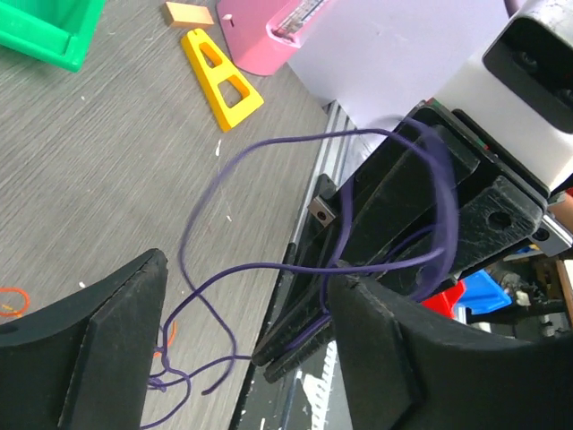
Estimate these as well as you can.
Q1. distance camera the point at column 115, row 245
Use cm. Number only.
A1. 32.6

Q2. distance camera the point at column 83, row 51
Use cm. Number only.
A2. 30.9

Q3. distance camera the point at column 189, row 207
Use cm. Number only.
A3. 40.6

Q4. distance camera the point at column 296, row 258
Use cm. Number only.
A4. 52.0

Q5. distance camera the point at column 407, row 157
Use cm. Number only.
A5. 15.2

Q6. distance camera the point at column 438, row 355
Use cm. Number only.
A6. 6.4

